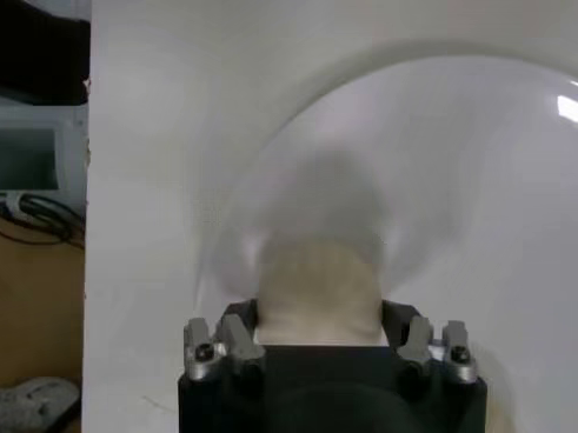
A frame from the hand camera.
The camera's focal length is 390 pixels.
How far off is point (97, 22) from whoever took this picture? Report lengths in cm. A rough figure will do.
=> 26 cm.
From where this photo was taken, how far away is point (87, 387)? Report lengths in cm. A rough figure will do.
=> 25 cm.
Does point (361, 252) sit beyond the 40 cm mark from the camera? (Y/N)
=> N.
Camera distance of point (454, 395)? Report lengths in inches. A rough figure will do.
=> 5 in.
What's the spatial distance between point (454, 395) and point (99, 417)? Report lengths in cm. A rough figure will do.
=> 22 cm.
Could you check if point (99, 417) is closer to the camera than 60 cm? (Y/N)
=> Y.
